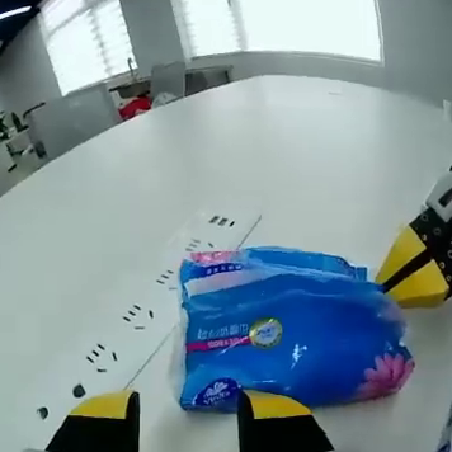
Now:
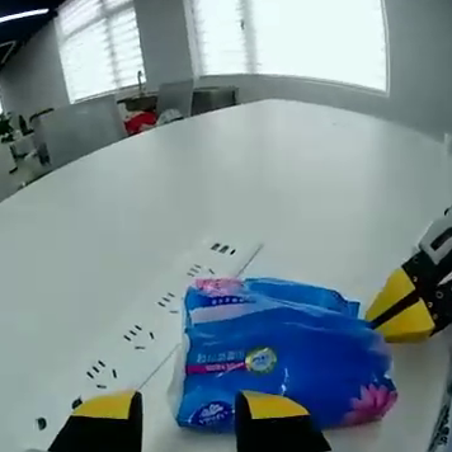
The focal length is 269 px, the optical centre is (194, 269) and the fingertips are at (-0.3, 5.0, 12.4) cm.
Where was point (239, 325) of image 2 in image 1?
[240, 295]
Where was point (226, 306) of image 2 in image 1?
[224, 275]
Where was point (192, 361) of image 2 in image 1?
[193, 338]
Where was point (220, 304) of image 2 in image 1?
[216, 272]
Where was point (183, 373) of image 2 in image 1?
[184, 352]
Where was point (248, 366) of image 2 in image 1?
[252, 340]
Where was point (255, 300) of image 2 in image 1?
[255, 266]
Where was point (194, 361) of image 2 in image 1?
[195, 338]
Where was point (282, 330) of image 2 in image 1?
[287, 299]
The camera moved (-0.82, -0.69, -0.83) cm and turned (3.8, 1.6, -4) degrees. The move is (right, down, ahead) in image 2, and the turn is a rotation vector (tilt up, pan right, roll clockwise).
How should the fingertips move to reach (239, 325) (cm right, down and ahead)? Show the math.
Same point in image 1: (240, 295)
Lens distortion: small
With the camera's turn undone = (240, 295) rotated by (-3.8, -1.6, 4) degrees = (230, 316)
Parallax in x = 230 - 239 = -9 px, too small to triangulate
Depth ≈ 13.7 cm
Right of the camera = (x - centre x) * depth / focal length = (239 - 194) * 13.7 / 269 = 2.3 cm
Down from the camera = (y - centre y) * depth / focal length = (325 - 269) * 13.7 / 269 = 2.9 cm
Offset = (right, down, depth) - fingertips = (2.3, 2.9, 13.7) - (-0.3, 5.0, 12.4) = (2.6, -2.1, 1.3) cm
Between the fingers? no
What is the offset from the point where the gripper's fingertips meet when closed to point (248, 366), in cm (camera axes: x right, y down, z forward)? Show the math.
Same point in image 1: (252, 340)
Lens distortion: too large to triangulate
Depth ≈ 13.1 cm
Right of the camera ≈ 2.8 cm
Down from the camera ≈ 5.0 cm
Offset = (right, down, depth) - fingertips = (2.8, 5.0, 13.1) - (-0.3, 5.0, 12.4) = (3.1, 0.0, 0.7) cm
Between the fingers? maybe
